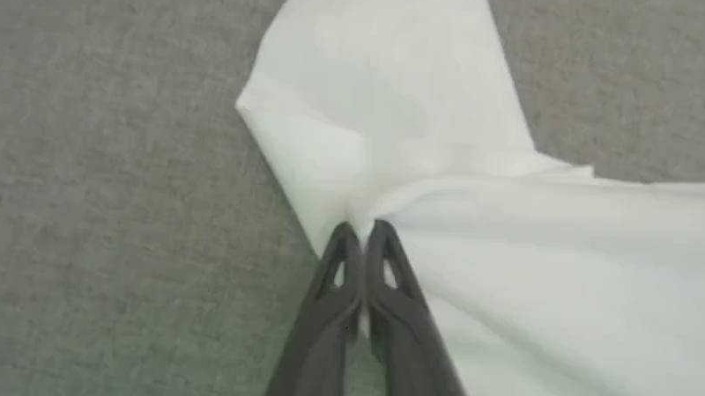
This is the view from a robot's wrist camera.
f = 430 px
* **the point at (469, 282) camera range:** 12.0 cm
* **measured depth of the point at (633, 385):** 12.2 cm
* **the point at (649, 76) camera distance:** 15.1 cm
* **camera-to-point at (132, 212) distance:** 11.5 cm
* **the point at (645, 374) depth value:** 12.5 cm
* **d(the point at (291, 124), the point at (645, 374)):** 12.7 cm
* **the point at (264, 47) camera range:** 12.8 cm
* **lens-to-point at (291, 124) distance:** 12.4 cm
